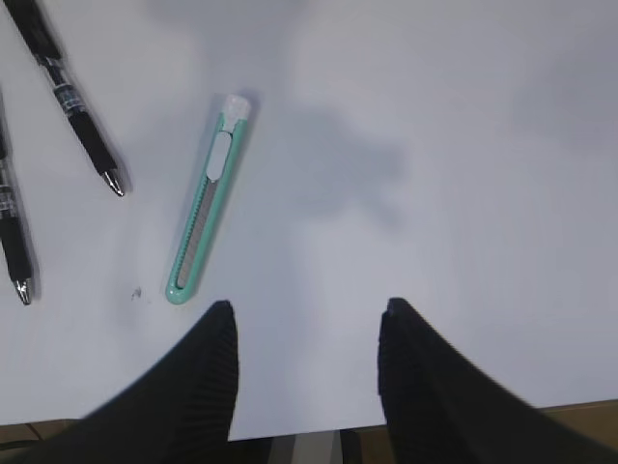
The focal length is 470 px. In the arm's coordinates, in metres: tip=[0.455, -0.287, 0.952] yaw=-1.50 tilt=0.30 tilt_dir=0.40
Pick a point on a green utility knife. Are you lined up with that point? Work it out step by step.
Green utility knife: at (200, 227)
Going straight down, the gripper lands at: (327, 217)
Offset right in the image ~ -0.075 m
Offset up in the image ~ -0.005 m
Image right, in the arm's axes = (cos(yaw), sin(yaw)) = (cos(-1.50), sin(-1.50)) = (0.071, -0.997)
Image up, in the arm's axes = (-sin(yaw), cos(yaw)) = (0.997, 0.071)
Move = offset right * image right + offset up * image up = -0.075 * (0.071, -0.997) + (-0.005) * (0.997, 0.071) = (-0.010, 0.074) m
New position = tip + move = (0.455, -0.287) + (-0.010, 0.074) = (0.445, -0.213) m
Distance to move = sqrt((-0.010)**2 + 0.074**2) = 0.075 m
Lined up (within 0.02 m)? 0.075 >= 0.02, so no
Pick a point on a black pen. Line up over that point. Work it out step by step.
Black pen: at (68, 101)
Going straight down, the gripper lands at: (327, 217)
Offset right in the image ~ -0.154 m
Offset up in the image ~ 0.068 m
Image right, in the arm's axes = (cos(yaw), sin(yaw)) = (cos(-1.50), sin(-1.50)) = (0.071, -0.997)
Image up, in the arm's axes = (-sin(yaw), cos(yaw)) = (0.997, 0.071)
Move = offset right * image right + offset up * image up = -0.154 * (0.071, -0.997) + 0.068 * (0.997, 0.071) = (0.057, 0.158) m
New position = tip + move = (0.455, -0.287) + (0.057, 0.158) = (0.512, -0.129) m
Distance to move = sqrt(0.057**2 + 0.158**2) = 0.168 m
Already lined up (within 0.02 m)? 0.168 >= 0.02, so no
